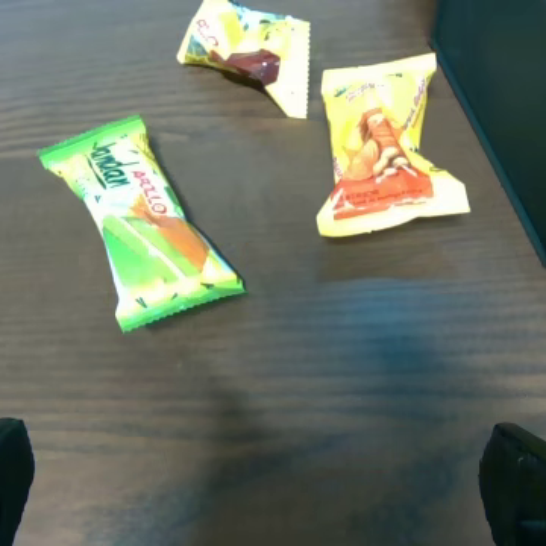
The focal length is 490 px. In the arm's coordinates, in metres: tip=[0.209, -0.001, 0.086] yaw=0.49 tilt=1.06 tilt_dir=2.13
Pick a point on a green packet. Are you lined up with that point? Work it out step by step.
Green packet: pixel (173, 273)
Going straight down, the gripper lands at: (280, 524)
Gap right in the image ≈ -0.041 m
Gap up in the image ≈ 0.095 m
Image right, in the arm's axes = (cos(yaw), sin(yaw)) = (cos(0.49), sin(0.49)) = (0.882, 0.471)
Image up, in the arm's axes = (-sin(yaw), cos(yaw)) = (-0.471, 0.882)
Move = gap right × image right + gap up × image up = -0.041 × (0.882, 0.471) + 0.095 × (-0.471, 0.882) = (-0.081, 0.064) m
Target = tip + move = (0.209, -0.001) + (-0.081, 0.064) = (0.128, 0.063) m
Length of the move = √((-0.081)² + 0.064²) = 0.103 m
Lined up (within 0.02 m)? 0.103 ≥ 0.02, so no
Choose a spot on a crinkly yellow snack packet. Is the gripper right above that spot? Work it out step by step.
Crinkly yellow snack packet: pixel (251, 43)
Going straight down, the gripper lands at: (280, 524)
Gap right in the image ≈ -0.008 m
Gap up in the image ≈ 0.250 m
Image right, in the arm's axes = (cos(yaw), sin(yaw)) = (cos(0.49), sin(0.49)) = (0.882, 0.471)
Image up, in the arm's axes = (-sin(yaw), cos(yaw)) = (-0.471, 0.882)
Move = gap right × image right + gap up × image up = -0.008 × (0.882, 0.471) + 0.250 × (-0.471, 0.882) = (-0.125, 0.217) m
Target = tip + move = (0.209, -0.001) + (-0.125, 0.217) = (0.084, 0.216) m
Length of the move = √((-0.125)² + 0.217²) = 0.250 m
Lined up (within 0.02 m)? 0.250 ≥ 0.02, so no
